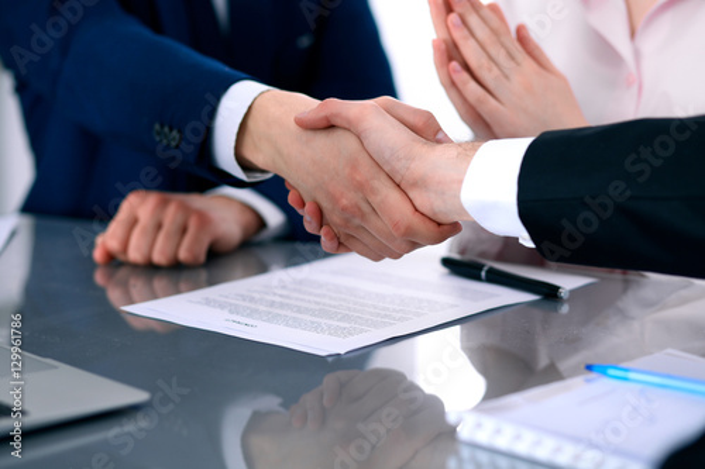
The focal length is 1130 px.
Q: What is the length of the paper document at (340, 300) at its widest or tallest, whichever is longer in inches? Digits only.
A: 13.6
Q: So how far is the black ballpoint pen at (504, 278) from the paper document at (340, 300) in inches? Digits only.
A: 5.3
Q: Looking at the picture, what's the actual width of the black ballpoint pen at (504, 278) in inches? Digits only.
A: 0.4
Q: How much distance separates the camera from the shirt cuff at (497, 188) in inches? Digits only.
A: 30.7
